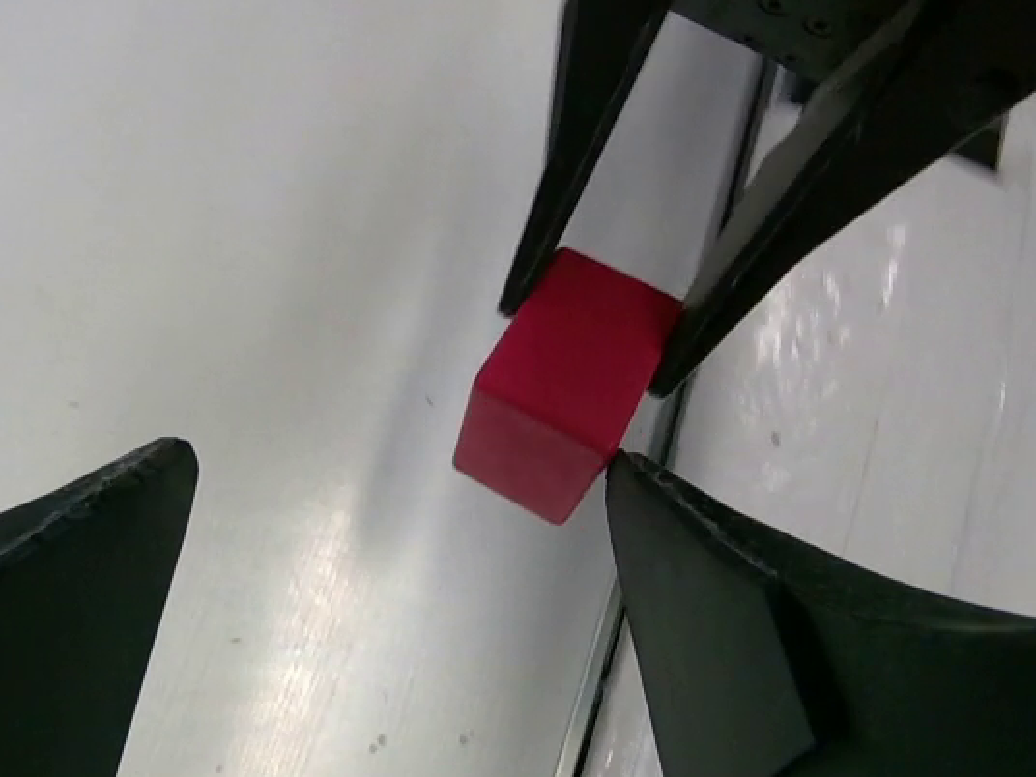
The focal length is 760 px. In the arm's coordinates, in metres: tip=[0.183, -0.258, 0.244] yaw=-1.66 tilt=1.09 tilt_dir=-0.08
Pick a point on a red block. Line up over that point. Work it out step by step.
Red block: pixel (561, 385)
Going straight down, the gripper lands at: (424, 506)
Offset right in the image ≈ 0.032 m
Offset up in the image ≈ 0.014 m
Image right, in the arm's axes = (cos(yaw), sin(yaw)) = (cos(-1.66), sin(-1.66)) = (-0.089, -0.996)
Image up, in the arm's axes = (-sin(yaw), cos(yaw)) = (0.996, -0.089)
Move = offset right × image right + offset up × image up = 0.032 × (-0.089, -0.996) + 0.014 × (0.996, -0.089) = (0.011, -0.033) m
Goal = tip + move = (0.183, -0.258) + (0.011, -0.033) = (0.194, -0.291) m
Length of the move = √(0.011² + (-0.033)²) = 0.035 m
Already lined up (within 0.02 m)? 0.035 ≥ 0.02, so no
